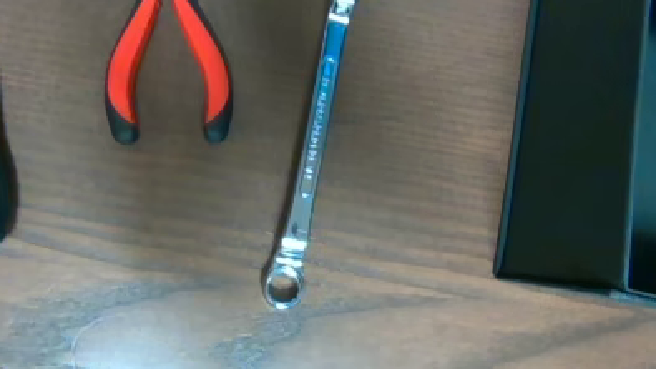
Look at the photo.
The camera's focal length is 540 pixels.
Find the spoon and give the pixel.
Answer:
I don't see any spoon in this image.
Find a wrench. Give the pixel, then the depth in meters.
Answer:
314,127, 0.25 m
